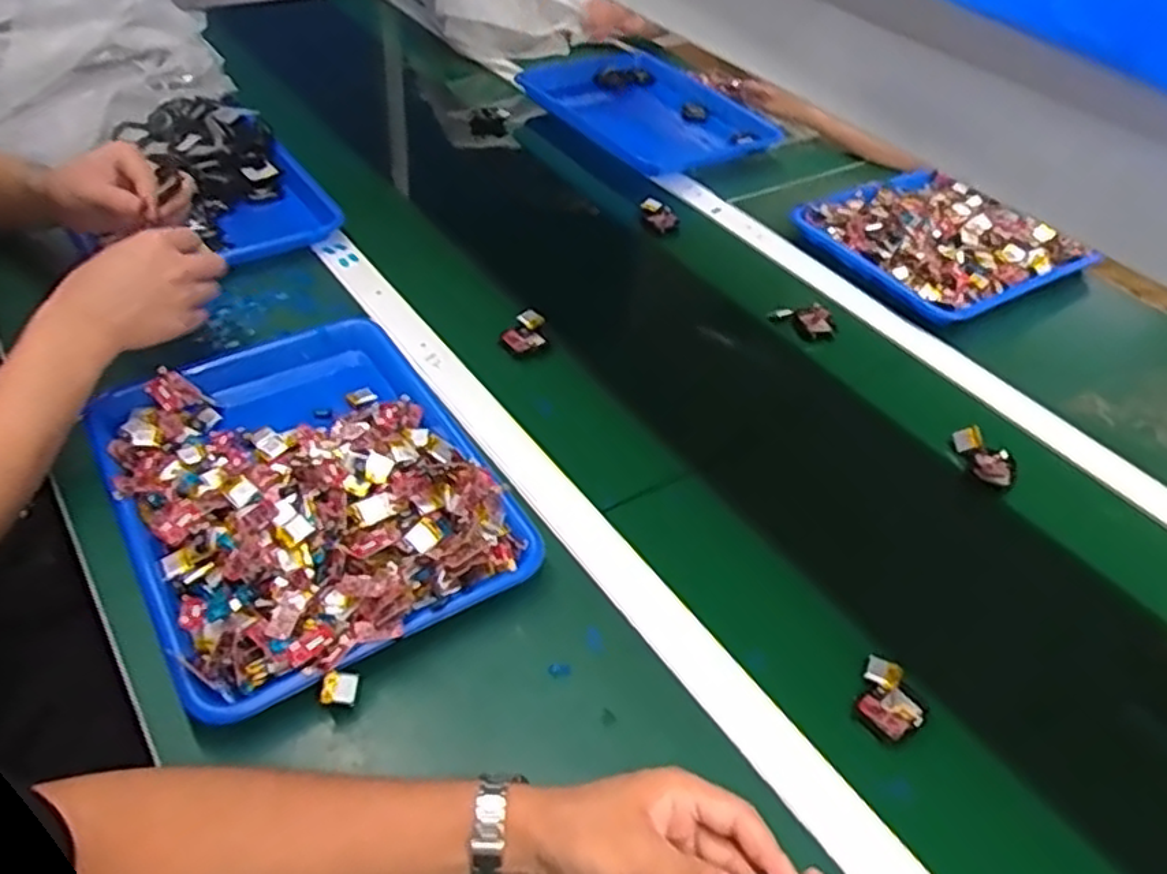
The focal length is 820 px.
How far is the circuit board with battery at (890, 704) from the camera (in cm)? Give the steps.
Edges: (868, 656), (913, 734)
Actual size ≈ 6.0 cm
Size in the image = sqrt((913 - 868)^2 + (734 - 656)^2) = 90 px
Distance = focal length * actual size / size in the image = 820 * 6.0 / 90 = 54.7 cm
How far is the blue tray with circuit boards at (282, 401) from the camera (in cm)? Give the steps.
Edges: (174, 688), (526, 513)
Actual size ≈ 30.6 cm
Size in the image = sqrt((526 - 174)^2 + (688 - 513)^2) = 393 px
Distance = focal length * actual size / size in the image = 820 * 30.6 / 393 = 63.8 cm
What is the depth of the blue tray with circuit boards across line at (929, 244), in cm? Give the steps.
Edges: (791, 215), (1102, 257)
Actual size ≈ 37.2 cm
Size in the image = sqrt((1102 - 791)^2 + (257 - 215)^2) = 314 px
Distance = focal length * actual size / size in the image = 820 * 37.2 / 314 = 97.1 cm
